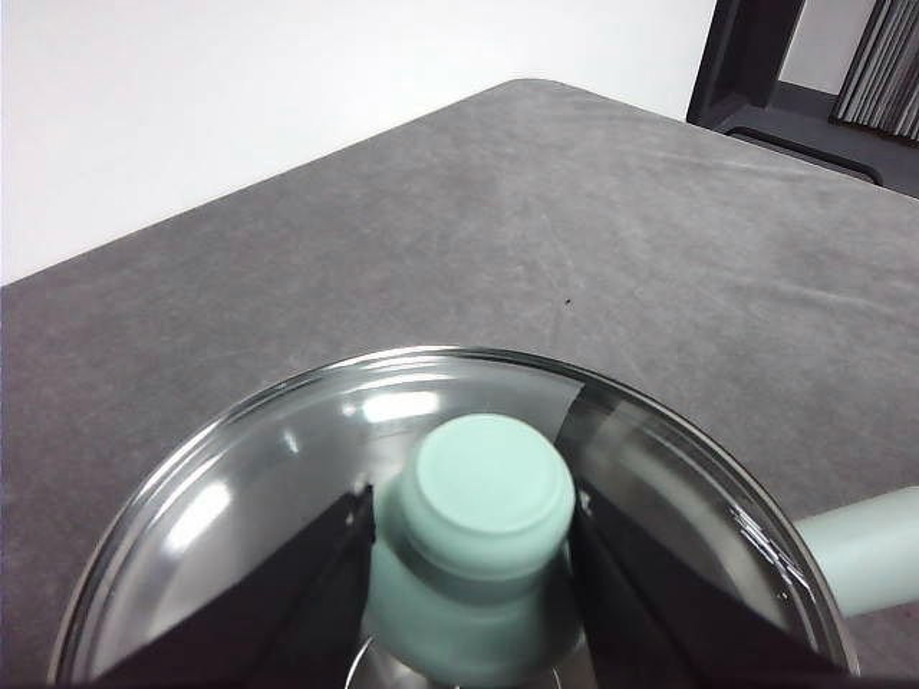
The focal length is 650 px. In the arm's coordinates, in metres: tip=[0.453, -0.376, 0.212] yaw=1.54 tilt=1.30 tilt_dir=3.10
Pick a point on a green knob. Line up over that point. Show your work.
Green knob: at (487, 495)
Going straight down, the gripper lands at: (475, 501)
Error right in the image ≈ 0.002 m
Error up in the image ≈ -0.009 m
Image right, in the arm's axes = (cos(yaw), sin(yaw)) = (cos(1.54), sin(1.54)) = (0.031, 1.000)
Image up, in the arm's axes = (-sin(yaw), cos(yaw)) = (-1.000, 0.031)
Move = error right × image right + error up × image up = 0.002 × (0.031, 1.000) + (-0.009) × (-1.000, 0.031) = (0.009, 0.002) m
Target = tip + move = (0.453, -0.376) + (0.009, 0.002) = (0.462, -0.374) m
Length of the move = √(0.009² + 0.002²) = 0.009 m
Lined up before moving (within 0.02 m)? 0.009 < 0.02, so yes
